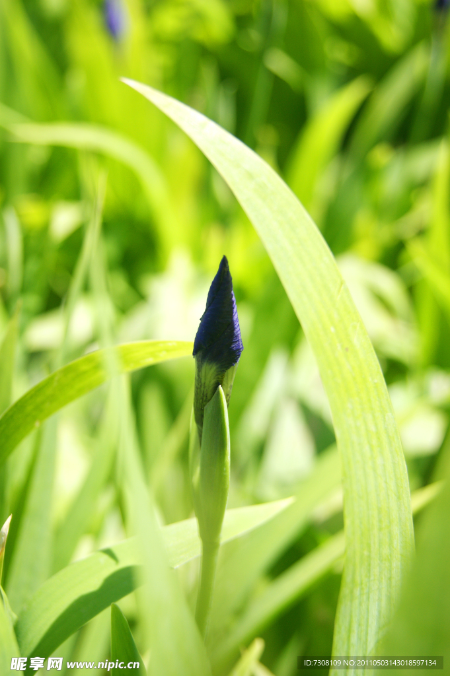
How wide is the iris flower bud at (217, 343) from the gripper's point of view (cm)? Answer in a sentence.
The iris flower bud at (217, 343) is approximately 1.5 centimeters in width.
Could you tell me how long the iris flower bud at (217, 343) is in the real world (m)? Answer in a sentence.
Judging from the image, the iris flower bud at (217, 343) is about 0.060 meters long.
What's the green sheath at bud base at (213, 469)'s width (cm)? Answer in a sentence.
From the image, the width of the green sheath at bud base at (213, 469) is estimated at 1.0 centimeters.
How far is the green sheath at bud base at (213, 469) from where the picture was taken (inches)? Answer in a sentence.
The green sheath at bud base at (213, 469) sits 8.3 inches from the camera.
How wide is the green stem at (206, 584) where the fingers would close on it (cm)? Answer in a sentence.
Side to side, the width of the green stem at (206, 584) is about 0.5 centimeters.
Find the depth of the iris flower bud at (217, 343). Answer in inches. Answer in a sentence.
Measured from the camera, the iris flower bud at (217, 343) is 8.0 inches away.
